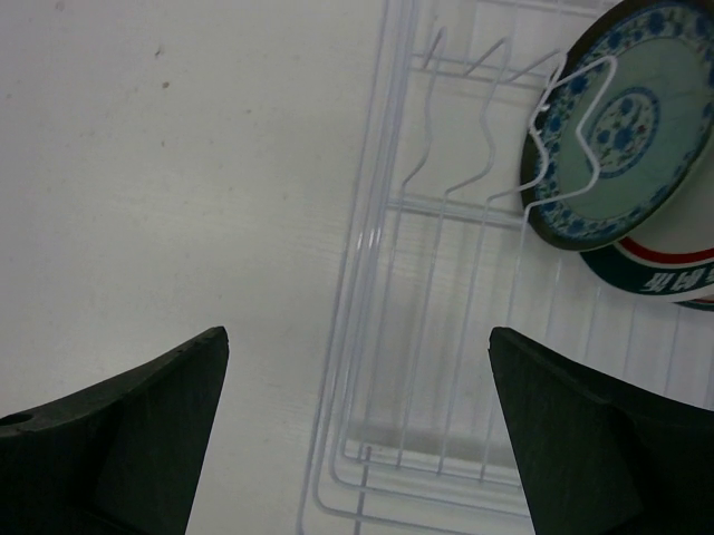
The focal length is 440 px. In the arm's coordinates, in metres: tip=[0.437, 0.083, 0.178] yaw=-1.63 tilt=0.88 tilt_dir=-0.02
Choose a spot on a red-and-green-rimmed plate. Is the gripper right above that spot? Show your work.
Red-and-green-rimmed plate: pixel (658, 268)
Going straight down, the gripper lands at: (370, 309)
Error right in the image ≈ 0.159 m
Error up in the image ≈ 0.025 m
Image right, in the arm's axes = (cos(yaw), sin(yaw)) = (cos(-1.63), sin(-1.63)) = (-0.059, -0.998)
Image up, in the arm's axes = (-sin(yaw), cos(yaw)) = (0.998, -0.059)
Move = error right · image right + error up · image up = 0.159 · (-0.059, -0.998) + 0.025 · (0.998, -0.059) = (0.016, -0.160) m
Goal = tip + move = (0.437, 0.083) + (0.016, -0.160) = (0.453, -0.077) m
Distance to move = √(0.016² + (-0.160)²) = 0.161 m
Lined up (within 0.02 m)? 0.161 ≥ 0.02, so no
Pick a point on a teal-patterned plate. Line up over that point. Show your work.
Teal-patterned plate: pixel (625, 134)
Going straight down, the gripper lands at: (370, 309)
Error right in the image ≈ 0.151 m
Error up in the image ≈ 0.104 m
Image right, in the arm's axes = (cos(yaw), sin(yaw)) = (cos(-1.63), sin(-1.63)) = (-0.059, -0.998)
Image up, in the arm's axes = (-sin(yaw), cos(yaw)) = (0.998, -0.059)
Move = error right · image right + error up · image up = 0.151 · (-0.059, -0.998) + 0.104 · (0.998, -0.059) = (0.095, -0.157) m
Goal = tip + move = (0.437, 0.083) + (0.095, -0.157) = (0.532, -0.074) m
Distance to move = √(0.095² + (-0.157)²) = 0.184 m
Already lined up (within 0.02 m)? 0.184 ≥ 0.02, so no
